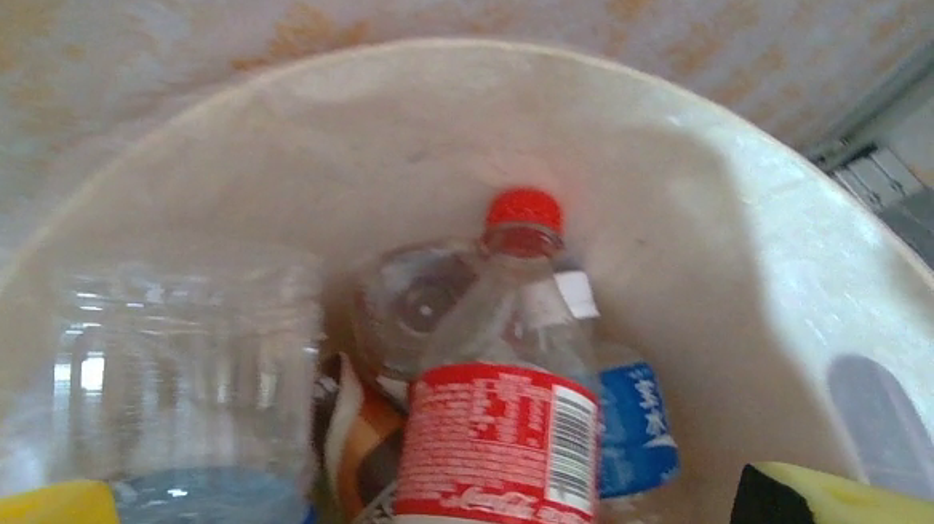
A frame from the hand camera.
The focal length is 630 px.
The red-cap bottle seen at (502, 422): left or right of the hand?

Right

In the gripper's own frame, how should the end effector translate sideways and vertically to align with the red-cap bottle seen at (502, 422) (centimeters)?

2.3 cm right, then 4.8 cm down

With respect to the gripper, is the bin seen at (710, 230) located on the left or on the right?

Right

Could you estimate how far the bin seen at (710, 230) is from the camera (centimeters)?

21.5 cm

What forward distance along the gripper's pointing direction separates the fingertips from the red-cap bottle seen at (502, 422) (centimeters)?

7.4 cm

